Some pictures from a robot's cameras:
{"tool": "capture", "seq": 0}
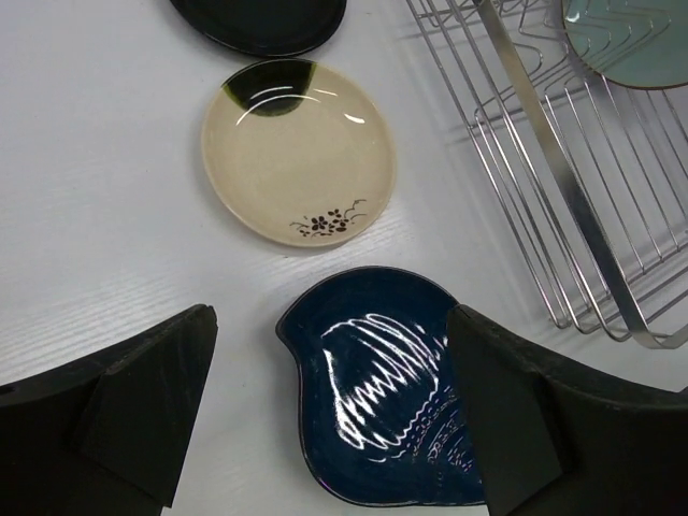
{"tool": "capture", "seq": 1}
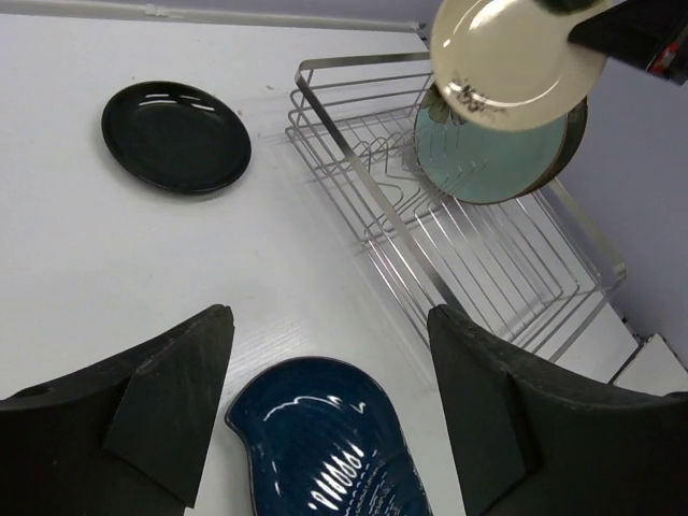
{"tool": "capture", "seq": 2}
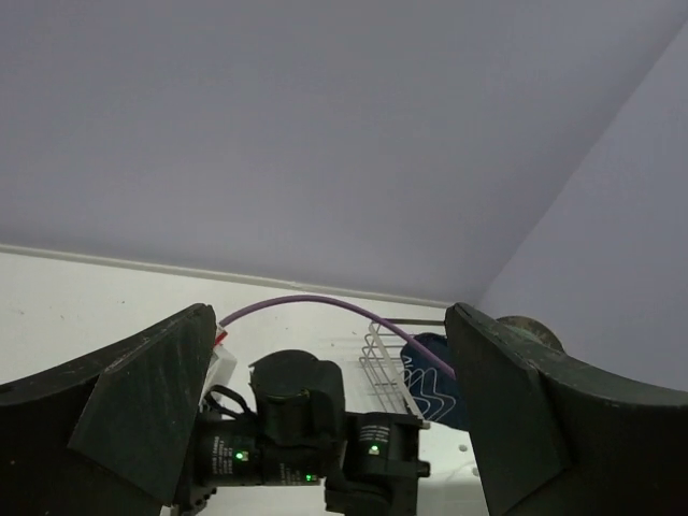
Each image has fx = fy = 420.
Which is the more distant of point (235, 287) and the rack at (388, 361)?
Point (235, 287)
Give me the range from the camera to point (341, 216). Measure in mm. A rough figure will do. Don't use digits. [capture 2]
Eight hundred eighty-three millimetres
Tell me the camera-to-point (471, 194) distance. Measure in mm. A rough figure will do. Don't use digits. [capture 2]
Nine hundred fifty-one millimetres
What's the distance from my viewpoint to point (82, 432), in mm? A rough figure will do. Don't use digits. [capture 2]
Seventy-six millimetres
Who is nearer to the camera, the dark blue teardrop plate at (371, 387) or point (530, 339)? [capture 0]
The dark blue teardrop plate at (371, 387)
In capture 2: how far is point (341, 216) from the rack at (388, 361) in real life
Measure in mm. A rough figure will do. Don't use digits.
Three hundred twenty-five millimetres
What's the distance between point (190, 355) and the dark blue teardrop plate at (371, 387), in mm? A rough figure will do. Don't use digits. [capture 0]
One hundred ninety-seven millimetres
